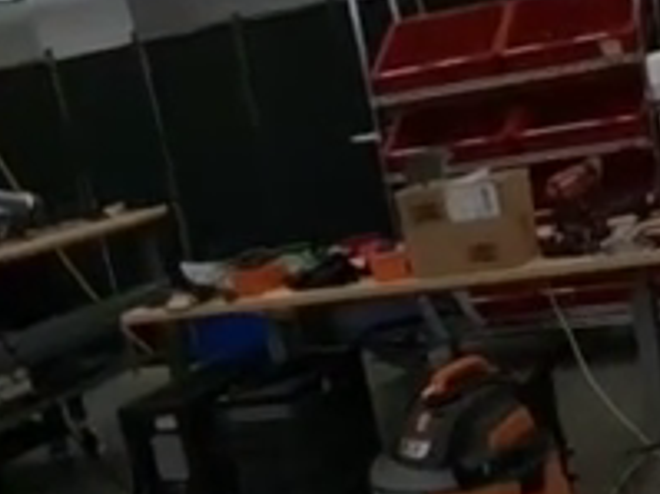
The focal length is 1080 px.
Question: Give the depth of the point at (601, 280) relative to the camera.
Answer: 3000 millimeters

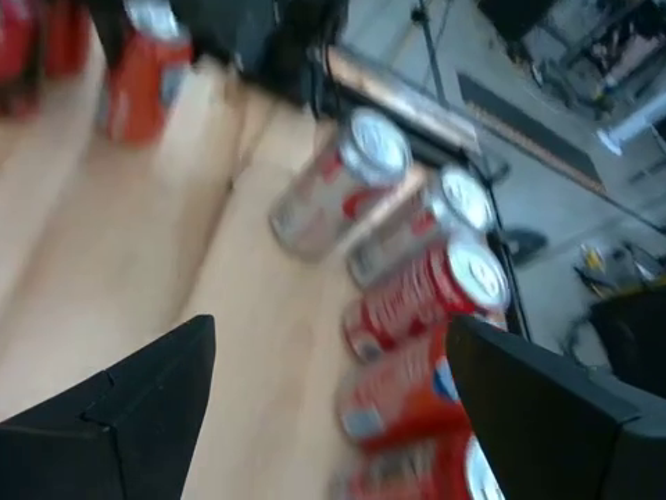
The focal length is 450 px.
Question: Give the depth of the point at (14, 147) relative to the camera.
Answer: 346 millimeters

